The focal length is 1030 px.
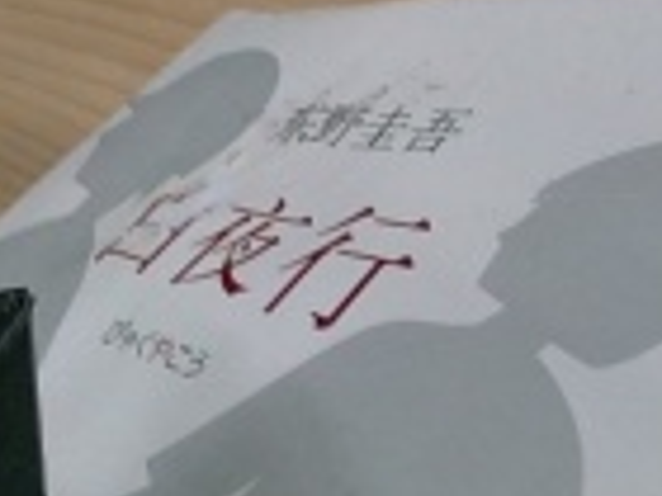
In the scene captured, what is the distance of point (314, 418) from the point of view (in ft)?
0.325

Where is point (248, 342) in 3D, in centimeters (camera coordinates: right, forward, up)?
(-1.0, 11.8, -1.1)

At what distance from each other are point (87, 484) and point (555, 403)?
0.052 metres

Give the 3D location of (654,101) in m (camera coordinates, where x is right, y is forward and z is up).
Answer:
(0.037, 0.118, 0.017)

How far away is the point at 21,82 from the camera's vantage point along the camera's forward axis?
303mm

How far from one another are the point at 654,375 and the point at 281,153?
89 mm

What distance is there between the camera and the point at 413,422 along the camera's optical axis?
0.092 meters

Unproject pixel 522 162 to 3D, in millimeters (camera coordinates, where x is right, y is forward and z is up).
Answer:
(22, 122, 10)

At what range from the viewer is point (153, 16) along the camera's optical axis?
304 millimetres

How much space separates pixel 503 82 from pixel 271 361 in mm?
57

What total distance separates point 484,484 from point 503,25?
0.094 meters

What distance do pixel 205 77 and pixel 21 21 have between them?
0.525 feet

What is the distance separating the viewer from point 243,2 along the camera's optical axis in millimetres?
293

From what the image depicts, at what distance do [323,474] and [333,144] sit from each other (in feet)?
0.239

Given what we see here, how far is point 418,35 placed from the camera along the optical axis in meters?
0.171

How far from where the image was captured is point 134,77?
285 mm

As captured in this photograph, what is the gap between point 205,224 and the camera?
15.6 cm

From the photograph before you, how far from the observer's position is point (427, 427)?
0.300 ft
